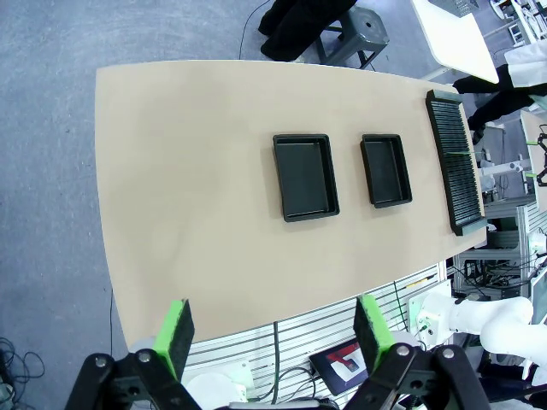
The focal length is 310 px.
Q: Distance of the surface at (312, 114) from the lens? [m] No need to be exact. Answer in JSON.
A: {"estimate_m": 0.72}
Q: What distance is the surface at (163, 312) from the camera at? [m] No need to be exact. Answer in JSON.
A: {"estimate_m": 0.56}
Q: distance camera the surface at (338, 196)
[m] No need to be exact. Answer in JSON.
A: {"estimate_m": 0.73}
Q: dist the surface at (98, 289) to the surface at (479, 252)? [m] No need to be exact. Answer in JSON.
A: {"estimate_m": 2.32}
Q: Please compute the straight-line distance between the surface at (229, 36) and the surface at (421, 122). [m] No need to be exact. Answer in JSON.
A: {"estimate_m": 1.24}
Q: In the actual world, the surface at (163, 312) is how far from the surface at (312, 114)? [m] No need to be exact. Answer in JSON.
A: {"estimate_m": 0.56}
